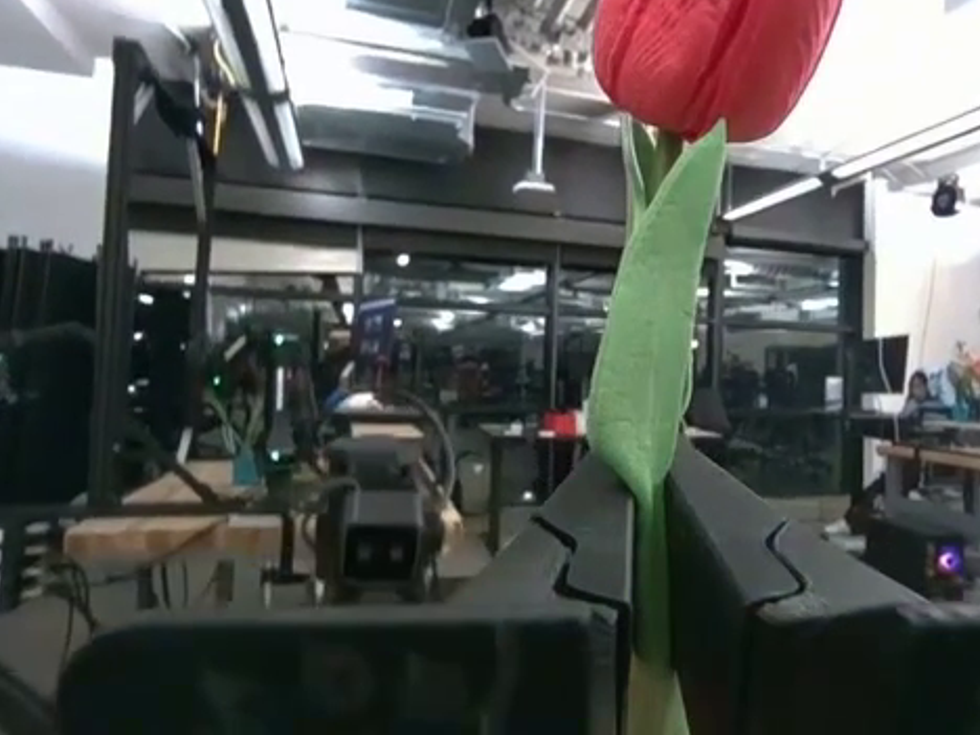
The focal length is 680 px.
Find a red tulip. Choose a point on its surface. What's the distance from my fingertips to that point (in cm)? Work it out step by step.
Where the fingertips would meet: at (657, 467), depth: about 10.9 cm
Red tulip: at (708, 45), depth: about 9.7 cm
Forward = object depth - fingertip depth = 9.7 - 10.9 = -1.2 cm
Right of the fingertips: about 0.6 cm
Down from the fingertips: about -6.2 cm
Straight-line distance = sqrt(forward^2 + right^2 + down^2) = sqrt((-1.2)^2 + 0.6^2 + (-6.2)^2) = 6.3 cm
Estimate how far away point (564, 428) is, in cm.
357.9
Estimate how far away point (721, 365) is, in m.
5.11
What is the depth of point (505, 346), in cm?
483.9
